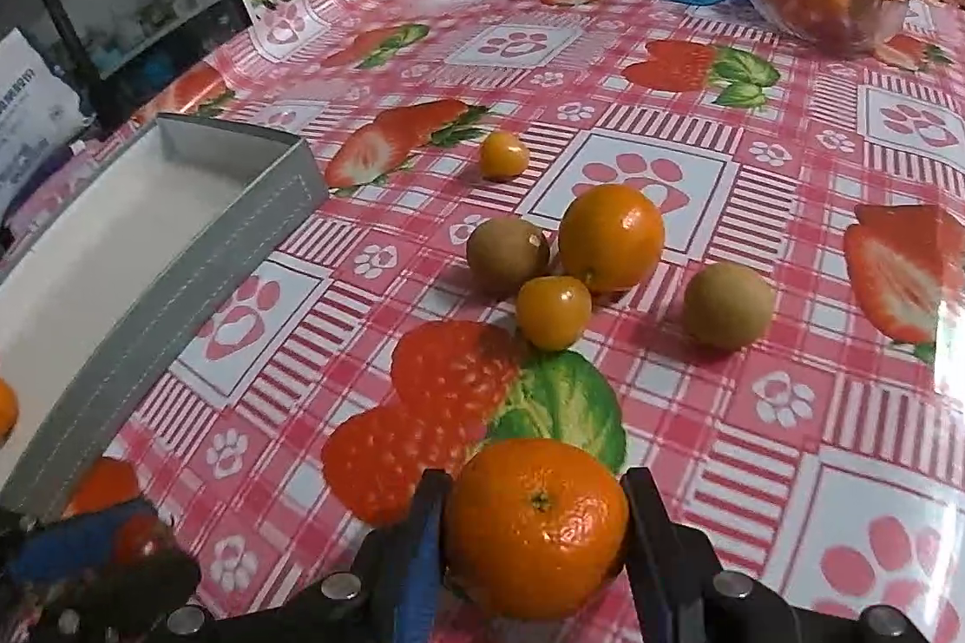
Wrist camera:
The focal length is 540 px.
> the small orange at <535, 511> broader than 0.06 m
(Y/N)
N
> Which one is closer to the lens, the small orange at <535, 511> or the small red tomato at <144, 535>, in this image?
small orange
